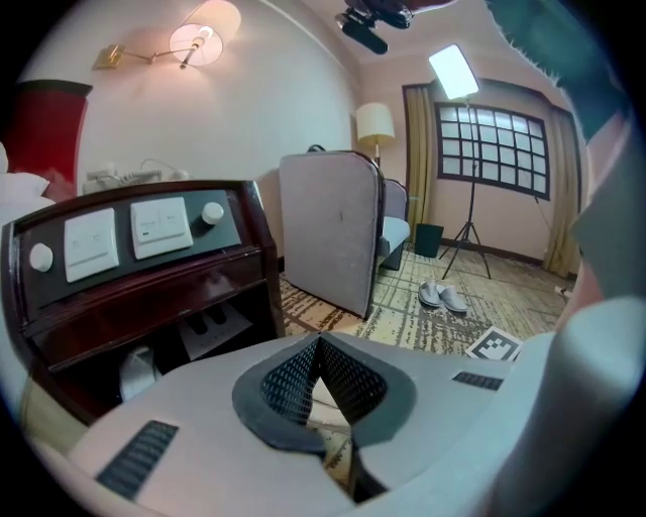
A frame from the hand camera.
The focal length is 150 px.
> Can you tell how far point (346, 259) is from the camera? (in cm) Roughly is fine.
58 cm
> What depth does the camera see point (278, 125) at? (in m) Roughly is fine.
0.78 m
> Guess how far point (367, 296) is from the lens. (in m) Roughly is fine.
0.57 m
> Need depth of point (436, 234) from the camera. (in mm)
1306 mm
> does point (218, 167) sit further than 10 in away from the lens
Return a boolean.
true
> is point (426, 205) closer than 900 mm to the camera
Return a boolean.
false
